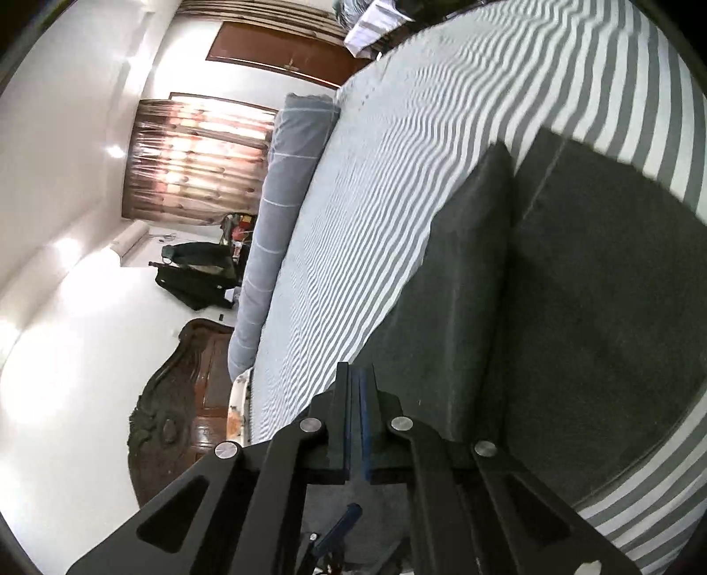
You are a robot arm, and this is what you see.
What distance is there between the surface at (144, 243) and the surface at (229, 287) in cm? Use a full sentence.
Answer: distance from the surface at (144, 243) to the surface at (229, 287) is roughly 156.8 cm
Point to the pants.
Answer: (575, 288)
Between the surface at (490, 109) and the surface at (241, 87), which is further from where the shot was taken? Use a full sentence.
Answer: Comparing the surface at (241, 87) with the surface at (490, 109), the object at greater depth is the surface at (241, 87).
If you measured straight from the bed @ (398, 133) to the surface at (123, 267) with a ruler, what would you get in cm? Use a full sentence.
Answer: The actual distance between the bed @ (398, 133) and the surface at (123, 267) is close to 316.7 cm.
